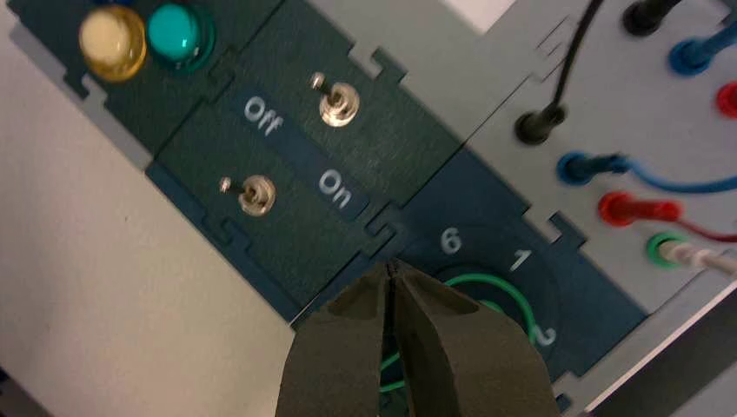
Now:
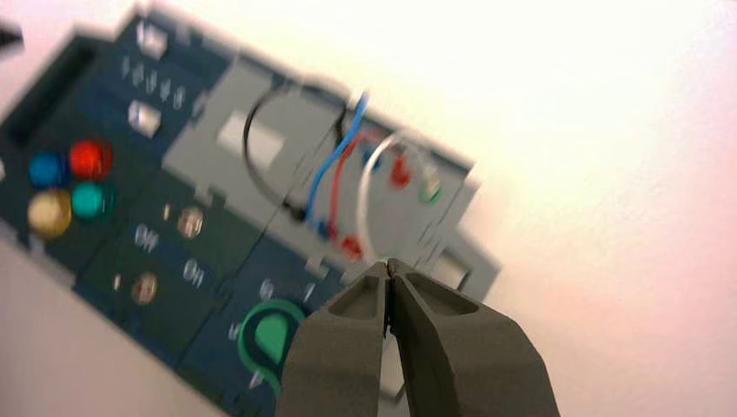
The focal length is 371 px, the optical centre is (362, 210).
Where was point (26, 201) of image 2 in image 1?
[79, 20]
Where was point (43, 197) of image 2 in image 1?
[105, 17]
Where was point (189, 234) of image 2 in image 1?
[335, 123]
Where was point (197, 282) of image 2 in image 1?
[340, 202]
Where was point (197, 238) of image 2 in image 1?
[348, 133]
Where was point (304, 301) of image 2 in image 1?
[511, 269]
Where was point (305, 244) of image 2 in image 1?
[532, 182]
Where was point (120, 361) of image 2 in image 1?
[191, 260]
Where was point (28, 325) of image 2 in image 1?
[80, 190]
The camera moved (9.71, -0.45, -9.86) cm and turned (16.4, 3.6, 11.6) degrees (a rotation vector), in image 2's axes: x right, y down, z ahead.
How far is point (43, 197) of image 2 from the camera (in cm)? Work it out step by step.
Match in image 1: (105, 17)
Lens distortion: small
Without the rotation = (105, 17) rotated by (-16.4, -3.6, -11.6) degrees = (70, 185)
Disparity in x = 70 - 43 = 27 px
Pixels from centre = 70 - 362 = -292 px
Depth = (focal length * move right - pixels from centre * move ahead) / disparity = (371 * 9.71 - (-292) * (-9.86)) / 27 = (3602.41 - 2879.12) / 27 = 723.29 / 27 = 26.8 cm
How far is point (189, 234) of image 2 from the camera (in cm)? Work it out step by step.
Match in image 1: (335, 123)
Lens distortion: small
Without the rotation = (335, 123) rotated by (-16.4, -3.6, -11.6) degrees = (306, 239)
Disparity in x = 306 - 189 = 117 px
Pixels from centre = 306 - 362 = -56 px
Depth = (focal length * move right - pixels from centre * move ahead) / disparity = (371 * 9.71 - (-56) * (-9.86)) / 117 = (3602.41 - 552.16) / 117 = 3050.25 / 117 = 26.1 cm
